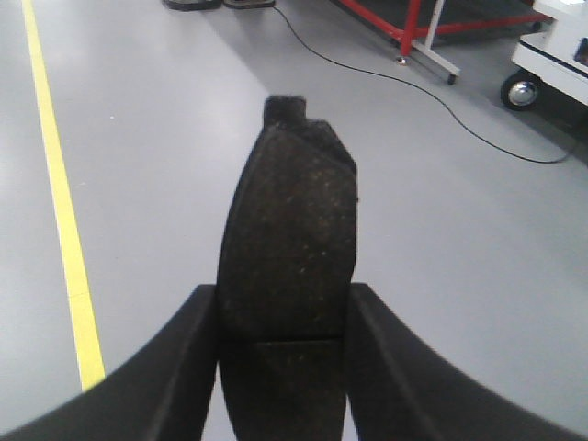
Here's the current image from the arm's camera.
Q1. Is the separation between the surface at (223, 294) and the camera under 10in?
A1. Yes

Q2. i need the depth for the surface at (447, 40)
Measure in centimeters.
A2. 294.5

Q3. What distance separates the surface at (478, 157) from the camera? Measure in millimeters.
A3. 1968

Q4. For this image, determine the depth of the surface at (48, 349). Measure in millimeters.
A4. 1169

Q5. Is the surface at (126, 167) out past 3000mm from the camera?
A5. No

